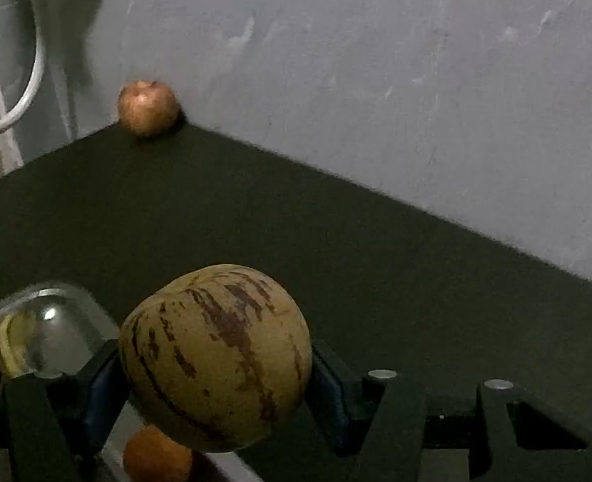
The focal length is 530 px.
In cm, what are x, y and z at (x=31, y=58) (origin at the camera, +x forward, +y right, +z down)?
(68.7, -38.4, -27.0)

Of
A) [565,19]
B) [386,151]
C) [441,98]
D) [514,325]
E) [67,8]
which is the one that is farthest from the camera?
[67,8]

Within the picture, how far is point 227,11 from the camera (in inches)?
17.77

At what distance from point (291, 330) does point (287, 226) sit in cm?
29.5

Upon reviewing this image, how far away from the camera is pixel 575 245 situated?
35.0cm

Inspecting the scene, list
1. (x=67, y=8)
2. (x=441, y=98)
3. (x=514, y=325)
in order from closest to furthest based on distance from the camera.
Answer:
(x=514, y=325)
(x=441, y=98)
(x=67, y=8)

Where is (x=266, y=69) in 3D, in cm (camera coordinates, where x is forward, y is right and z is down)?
(46.2, -2.4, -15.3)

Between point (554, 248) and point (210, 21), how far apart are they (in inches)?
14.20

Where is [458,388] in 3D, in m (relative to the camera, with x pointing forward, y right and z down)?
(0.285, 0.094, 0.082)

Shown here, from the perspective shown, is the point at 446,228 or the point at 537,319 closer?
the point at 537,319

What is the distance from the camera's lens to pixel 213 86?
20.43 inches

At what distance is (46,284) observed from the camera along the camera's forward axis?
338 mm

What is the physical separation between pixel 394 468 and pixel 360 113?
38.0 cm

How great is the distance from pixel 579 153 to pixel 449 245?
0.390 feet

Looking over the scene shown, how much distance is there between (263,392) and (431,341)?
0.224m

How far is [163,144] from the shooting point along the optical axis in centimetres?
53.1

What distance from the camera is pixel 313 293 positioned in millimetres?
352

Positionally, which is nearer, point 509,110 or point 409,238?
point 509,110

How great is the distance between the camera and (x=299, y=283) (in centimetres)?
35.9

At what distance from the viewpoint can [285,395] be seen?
11.5cm

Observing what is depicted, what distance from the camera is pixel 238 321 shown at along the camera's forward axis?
0.369 ft

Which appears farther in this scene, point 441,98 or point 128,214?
point 128,214

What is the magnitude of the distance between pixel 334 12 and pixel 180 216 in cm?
20.4
